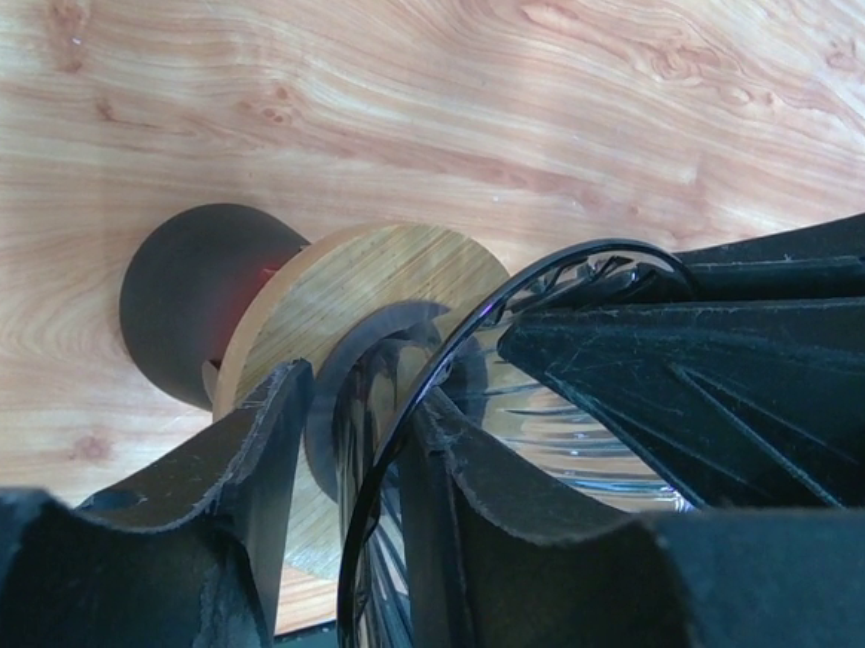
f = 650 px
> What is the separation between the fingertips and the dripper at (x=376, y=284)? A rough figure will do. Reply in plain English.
Right now, the dripper at (x=376, y=284) is 0.03 m from the gripper tips.
